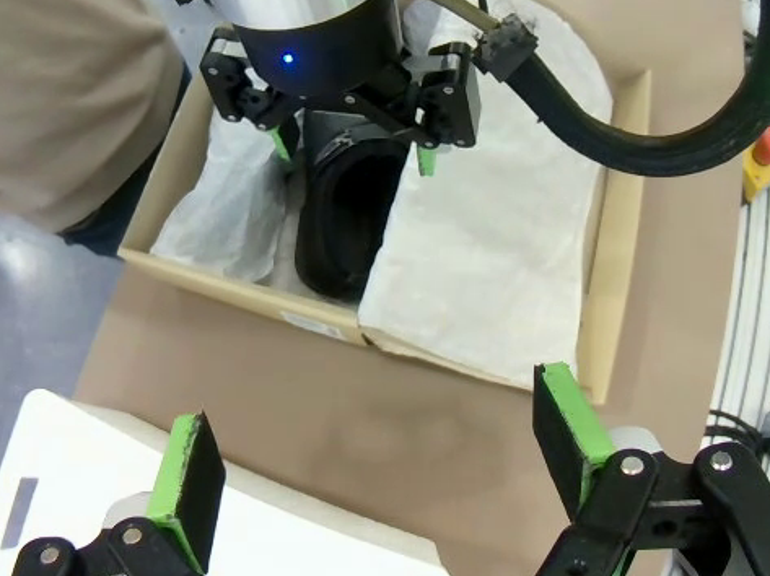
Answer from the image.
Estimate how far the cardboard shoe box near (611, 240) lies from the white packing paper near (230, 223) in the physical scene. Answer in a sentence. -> The estimated distance from the cardboard shoe box near (611, 240) to the white packing paper near (230, 223) is 0.34 m.
